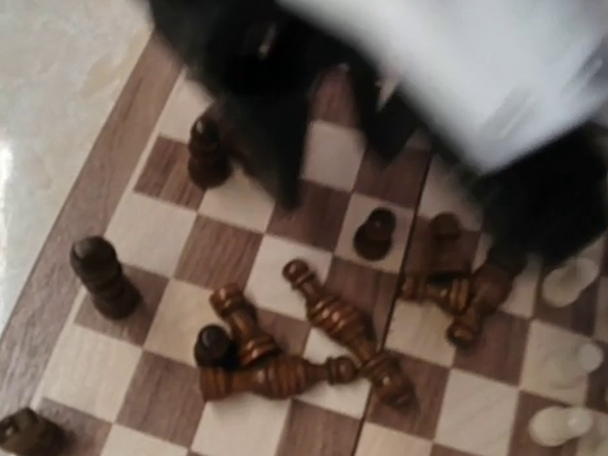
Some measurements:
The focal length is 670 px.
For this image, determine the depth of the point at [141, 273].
about 26.5 cm
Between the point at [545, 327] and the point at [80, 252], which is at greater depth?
the point at [545, 327]
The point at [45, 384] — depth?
about 24.3 cm
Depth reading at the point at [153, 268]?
about 26.7 cm
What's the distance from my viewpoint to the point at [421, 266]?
about 27.9 cm
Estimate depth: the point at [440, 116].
about 14.1 cm
